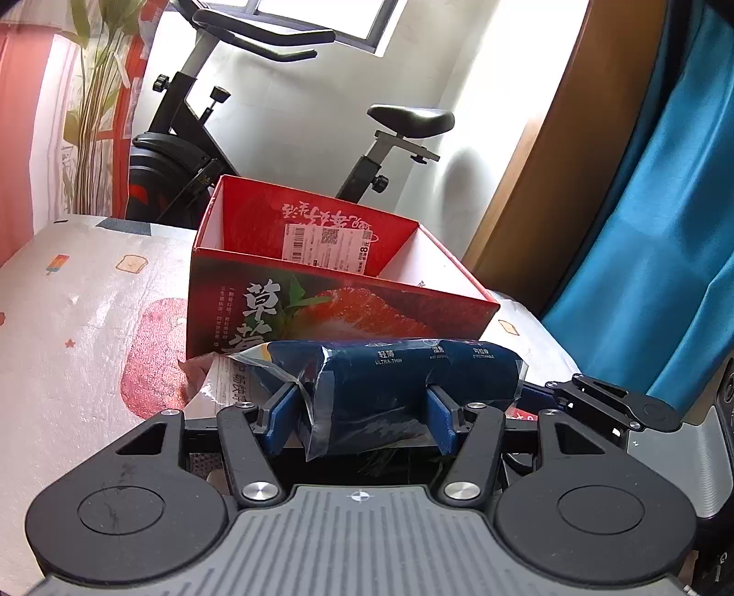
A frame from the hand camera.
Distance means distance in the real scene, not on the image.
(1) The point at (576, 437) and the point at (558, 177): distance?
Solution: 81.2 cm
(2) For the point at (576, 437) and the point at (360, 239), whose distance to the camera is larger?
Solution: the point at (360, 239)
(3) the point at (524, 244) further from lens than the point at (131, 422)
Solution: yes
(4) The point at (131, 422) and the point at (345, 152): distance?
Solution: 112.9 cm
